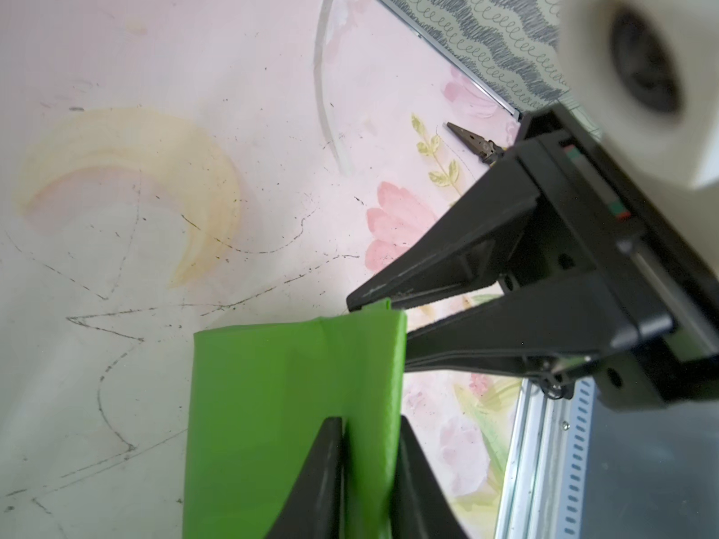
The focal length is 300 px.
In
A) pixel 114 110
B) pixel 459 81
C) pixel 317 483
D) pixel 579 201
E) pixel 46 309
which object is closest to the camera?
pixel 317 483

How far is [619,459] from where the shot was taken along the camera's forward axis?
1.339 ft

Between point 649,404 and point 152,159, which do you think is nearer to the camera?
point 649,404

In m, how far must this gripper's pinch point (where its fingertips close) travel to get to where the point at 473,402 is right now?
0.286

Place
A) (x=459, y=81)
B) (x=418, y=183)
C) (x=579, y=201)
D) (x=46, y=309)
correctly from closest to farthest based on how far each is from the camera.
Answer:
(x=579, y=201), (x=46, y=309), (x=418, y=183), (x=459, y=81)

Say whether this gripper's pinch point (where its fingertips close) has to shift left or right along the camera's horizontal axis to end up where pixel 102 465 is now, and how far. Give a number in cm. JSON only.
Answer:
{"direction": "left", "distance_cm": 17.9}

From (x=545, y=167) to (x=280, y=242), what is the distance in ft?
0.739

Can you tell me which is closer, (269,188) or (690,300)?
(690,300)

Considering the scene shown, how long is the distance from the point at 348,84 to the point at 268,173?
13.9cm

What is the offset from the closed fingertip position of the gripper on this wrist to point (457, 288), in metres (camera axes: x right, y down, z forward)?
(0.042, -0.041, 0.040)

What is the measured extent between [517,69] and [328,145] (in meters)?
0.345

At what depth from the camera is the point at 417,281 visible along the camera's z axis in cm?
11.8

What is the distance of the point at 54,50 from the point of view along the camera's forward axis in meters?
0.236

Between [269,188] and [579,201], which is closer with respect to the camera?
[579,201]

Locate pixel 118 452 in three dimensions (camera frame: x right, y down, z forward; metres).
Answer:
(-0.169, 0.120, 0.218)

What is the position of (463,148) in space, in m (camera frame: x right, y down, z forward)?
(0.136, -0.148, 0.388)

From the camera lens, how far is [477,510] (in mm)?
320

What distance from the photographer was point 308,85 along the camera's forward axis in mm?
316

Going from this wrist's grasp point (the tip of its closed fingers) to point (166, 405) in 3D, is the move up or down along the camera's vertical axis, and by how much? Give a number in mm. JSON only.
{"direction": "down", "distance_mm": 47}

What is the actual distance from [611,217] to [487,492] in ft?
1.123

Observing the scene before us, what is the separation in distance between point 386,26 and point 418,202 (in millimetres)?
213

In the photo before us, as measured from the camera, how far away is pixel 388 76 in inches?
14.08

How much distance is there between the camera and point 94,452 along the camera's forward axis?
0.700 feet

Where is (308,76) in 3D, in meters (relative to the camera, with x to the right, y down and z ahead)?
(-0.053, -0.192, 0.318)

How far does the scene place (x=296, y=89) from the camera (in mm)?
310

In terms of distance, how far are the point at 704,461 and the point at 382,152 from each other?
0.692m

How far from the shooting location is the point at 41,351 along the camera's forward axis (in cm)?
21.0
